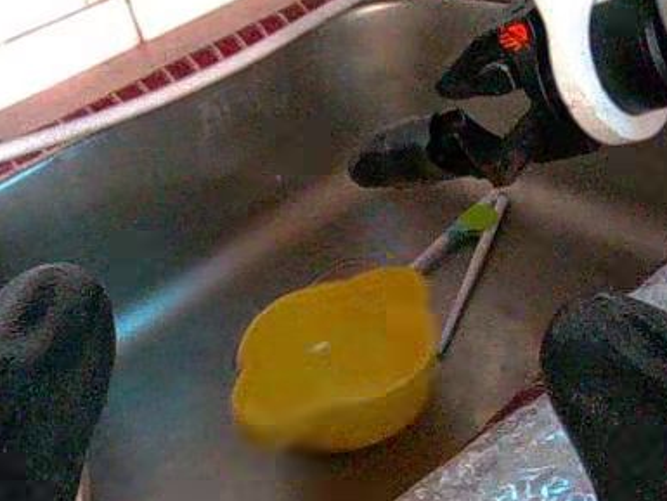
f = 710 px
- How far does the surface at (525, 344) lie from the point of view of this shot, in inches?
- Depth: 16.6 in.
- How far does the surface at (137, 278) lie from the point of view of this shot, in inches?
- Depth: 18.3 in.
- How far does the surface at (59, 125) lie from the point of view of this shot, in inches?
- Depth: 16.3 in.
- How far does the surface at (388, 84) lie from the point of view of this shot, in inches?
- Depth: 21.1 in.
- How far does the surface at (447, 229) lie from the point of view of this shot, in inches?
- Depth: 20.0 in.
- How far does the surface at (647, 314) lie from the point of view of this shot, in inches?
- Depth: 3.7 in.
